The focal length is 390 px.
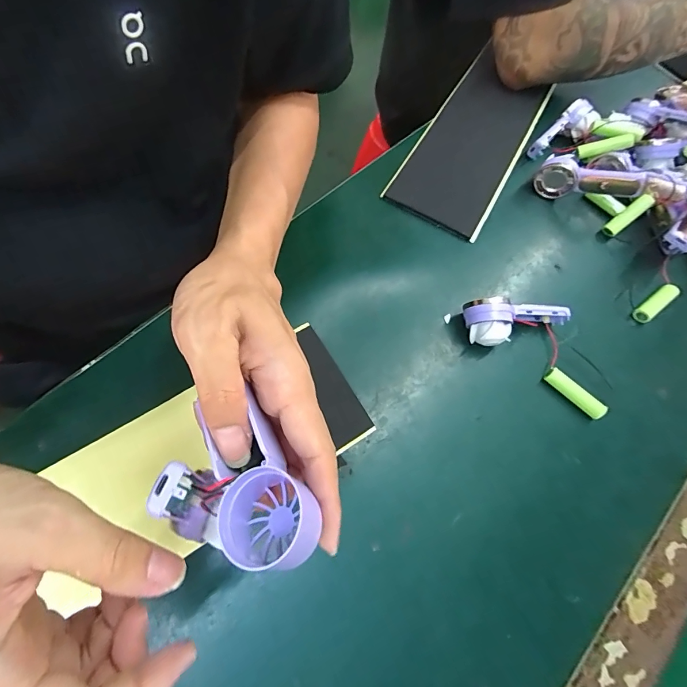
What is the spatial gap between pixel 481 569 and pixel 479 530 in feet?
0.081

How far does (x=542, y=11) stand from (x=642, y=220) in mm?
252

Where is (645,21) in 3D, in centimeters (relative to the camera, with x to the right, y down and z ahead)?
(32.2, -34.7, 41.9)

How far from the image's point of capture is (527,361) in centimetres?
37.2

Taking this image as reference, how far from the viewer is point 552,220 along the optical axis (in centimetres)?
44.1

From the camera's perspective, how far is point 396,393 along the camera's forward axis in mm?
345

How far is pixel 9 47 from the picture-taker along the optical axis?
0.155m

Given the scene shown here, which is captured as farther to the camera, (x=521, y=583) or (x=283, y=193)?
(x=521, y=583)

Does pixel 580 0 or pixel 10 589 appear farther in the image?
pixel 580 0

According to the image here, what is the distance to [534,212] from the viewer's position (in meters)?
0.438

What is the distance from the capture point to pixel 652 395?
0.375 m

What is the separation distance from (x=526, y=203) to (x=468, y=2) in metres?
0.258

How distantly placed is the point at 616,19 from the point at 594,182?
0.191 metres

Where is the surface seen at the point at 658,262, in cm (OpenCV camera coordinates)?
(31.7, -8.6, 42.3)

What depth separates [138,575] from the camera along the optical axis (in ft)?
0.565

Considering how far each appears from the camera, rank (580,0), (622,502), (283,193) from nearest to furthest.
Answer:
(283,193) < (622,502) < (580,0)

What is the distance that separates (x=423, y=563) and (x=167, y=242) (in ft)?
1.041

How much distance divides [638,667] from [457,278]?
1.007 ft

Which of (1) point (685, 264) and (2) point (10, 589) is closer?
(2) point (10, 589)

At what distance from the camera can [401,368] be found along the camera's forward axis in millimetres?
355

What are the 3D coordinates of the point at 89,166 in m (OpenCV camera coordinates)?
(-0.167, -0.116, 0.234)

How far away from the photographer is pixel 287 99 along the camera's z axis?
1.018ft

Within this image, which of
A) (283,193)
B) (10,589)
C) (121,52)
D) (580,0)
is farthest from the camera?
(580,0)
